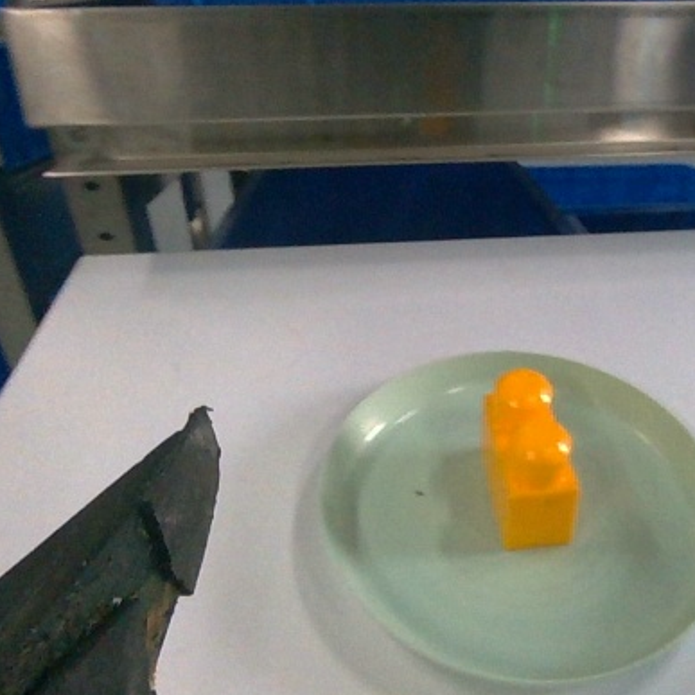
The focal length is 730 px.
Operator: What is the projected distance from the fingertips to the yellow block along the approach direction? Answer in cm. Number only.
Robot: 14.1
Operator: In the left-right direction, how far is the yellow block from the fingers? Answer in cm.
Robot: right: 2.8
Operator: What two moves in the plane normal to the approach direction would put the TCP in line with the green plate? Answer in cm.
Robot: left: 1.3; down: 18.4
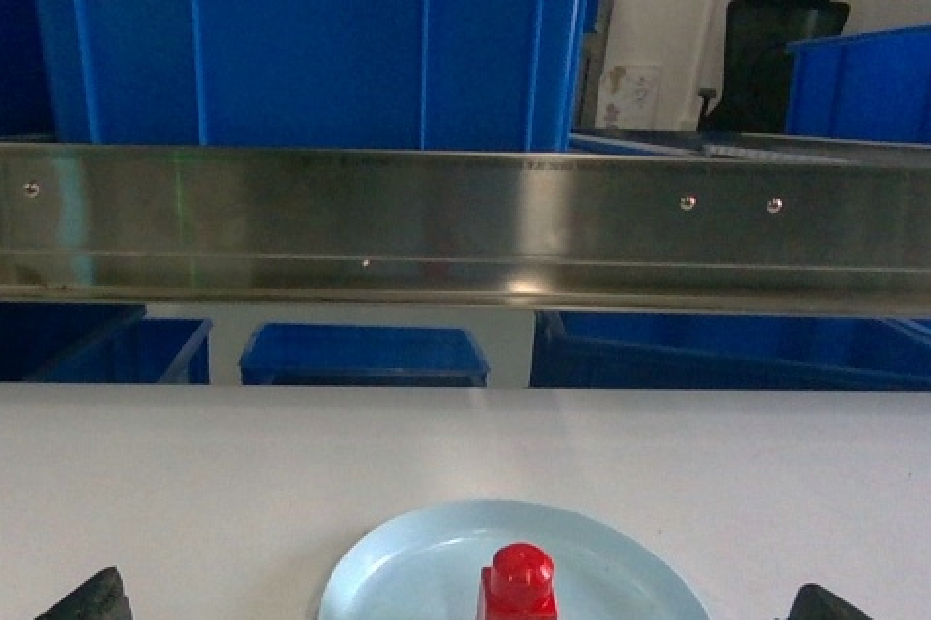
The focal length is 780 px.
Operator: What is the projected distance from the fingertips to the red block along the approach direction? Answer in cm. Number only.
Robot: 17.3
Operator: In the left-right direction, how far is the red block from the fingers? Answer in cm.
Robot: right: 4.5
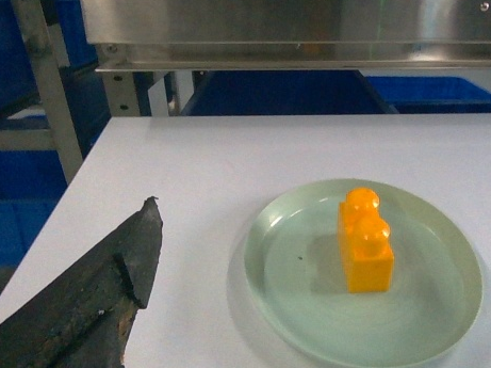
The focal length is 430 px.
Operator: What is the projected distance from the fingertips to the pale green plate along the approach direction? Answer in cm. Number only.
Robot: 14.3
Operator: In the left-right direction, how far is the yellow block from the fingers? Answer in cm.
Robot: right: 4.1
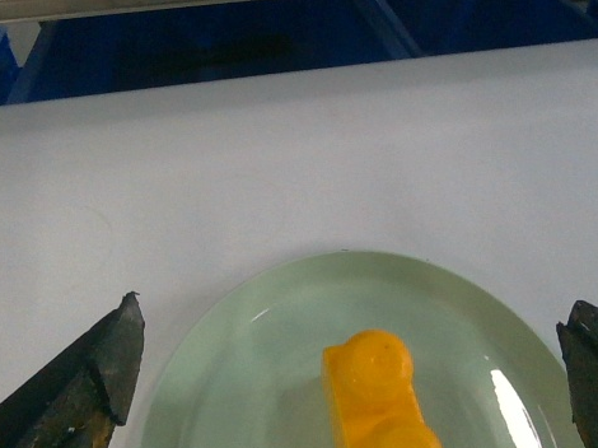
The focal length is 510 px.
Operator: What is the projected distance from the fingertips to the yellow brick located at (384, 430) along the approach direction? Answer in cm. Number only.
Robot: 3.3
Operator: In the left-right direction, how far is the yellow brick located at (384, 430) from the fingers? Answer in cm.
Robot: right: 1.9
